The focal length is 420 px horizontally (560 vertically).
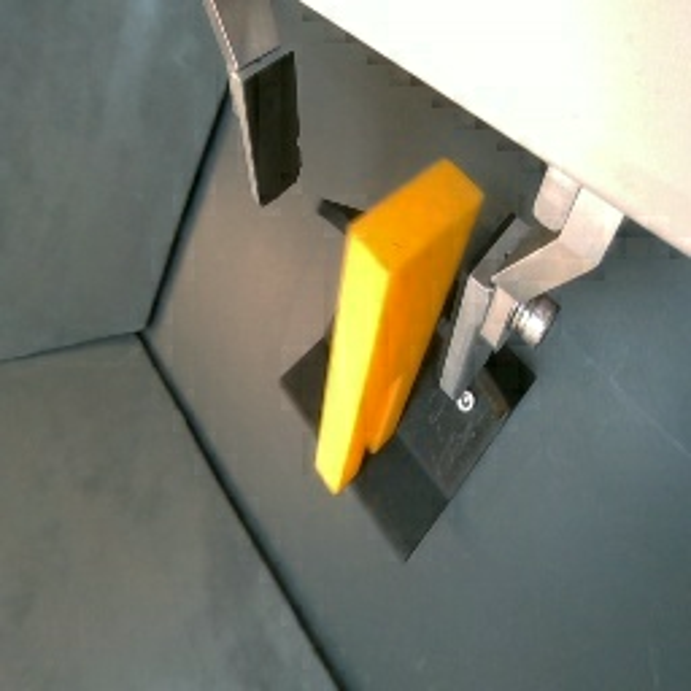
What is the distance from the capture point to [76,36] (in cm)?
32.0

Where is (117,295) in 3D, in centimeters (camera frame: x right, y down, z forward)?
(-21.3, -3.6, 40.5)

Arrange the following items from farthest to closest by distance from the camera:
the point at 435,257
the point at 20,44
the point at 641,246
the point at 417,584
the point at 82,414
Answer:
the point at 82,414, the point at 20,44, the point at 417,584, the point at 641,246, the point at 435,257

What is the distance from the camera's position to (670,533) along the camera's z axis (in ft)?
0.69

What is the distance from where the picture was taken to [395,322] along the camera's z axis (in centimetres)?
16.0

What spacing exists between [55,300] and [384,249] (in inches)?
15.44

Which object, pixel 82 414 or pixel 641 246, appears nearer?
pixel 641 246

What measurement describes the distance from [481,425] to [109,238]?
1.118ft

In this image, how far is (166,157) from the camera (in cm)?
35.8

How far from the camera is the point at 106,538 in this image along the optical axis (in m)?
0.36

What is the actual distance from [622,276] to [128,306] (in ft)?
1.32

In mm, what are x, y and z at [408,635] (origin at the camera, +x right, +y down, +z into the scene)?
(50, 152, 291)

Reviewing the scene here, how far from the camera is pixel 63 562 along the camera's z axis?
350 millimetres

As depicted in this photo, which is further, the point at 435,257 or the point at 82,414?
the point at 82,414

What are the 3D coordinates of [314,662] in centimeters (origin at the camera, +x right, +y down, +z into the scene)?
(-1.8, 18.3, 32.1)

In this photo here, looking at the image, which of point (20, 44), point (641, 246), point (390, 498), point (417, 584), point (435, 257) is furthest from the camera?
point (20, 44)

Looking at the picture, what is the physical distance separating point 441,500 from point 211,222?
256 mm

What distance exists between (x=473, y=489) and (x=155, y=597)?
0.26m

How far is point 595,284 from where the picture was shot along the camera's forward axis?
8.65 inches

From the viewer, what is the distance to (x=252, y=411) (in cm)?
35.8

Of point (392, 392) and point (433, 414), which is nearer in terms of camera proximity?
point (392, 392)

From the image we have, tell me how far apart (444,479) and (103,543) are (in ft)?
0.95

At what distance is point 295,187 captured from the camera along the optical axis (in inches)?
12.54
